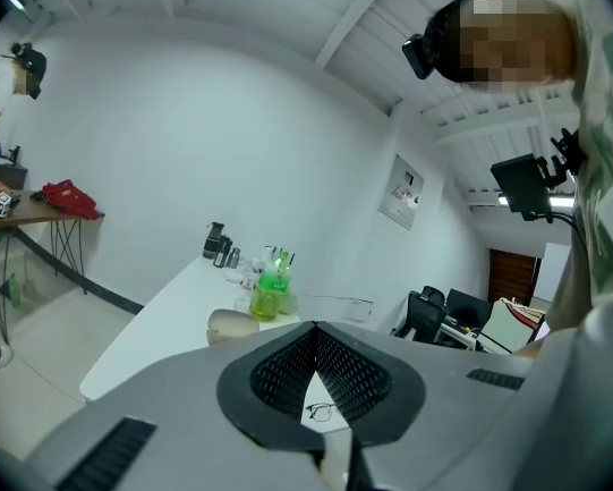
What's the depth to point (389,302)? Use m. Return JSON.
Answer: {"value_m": 1.58}
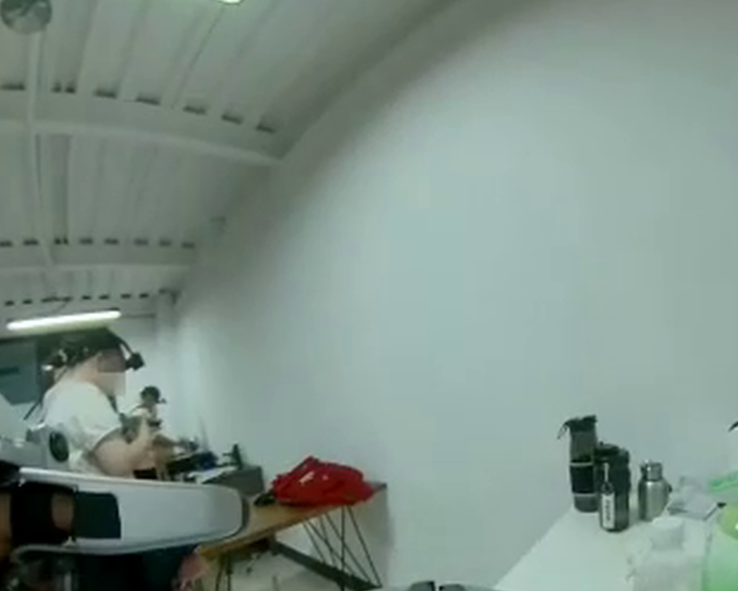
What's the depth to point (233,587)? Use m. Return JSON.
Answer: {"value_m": 1.85}
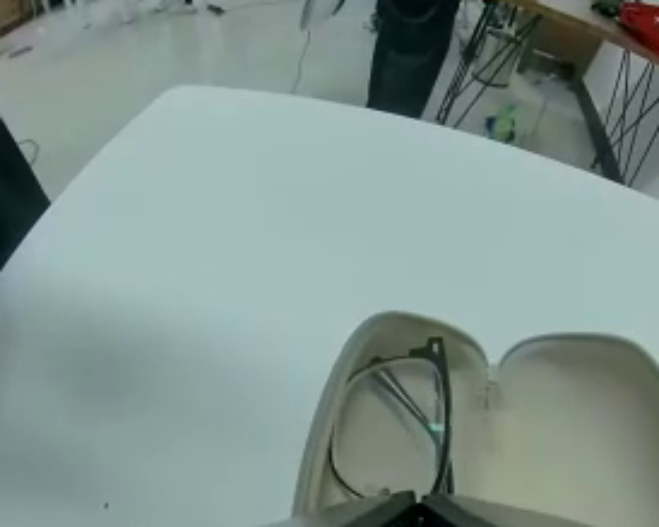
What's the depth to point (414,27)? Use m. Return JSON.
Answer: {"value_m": 1.07}
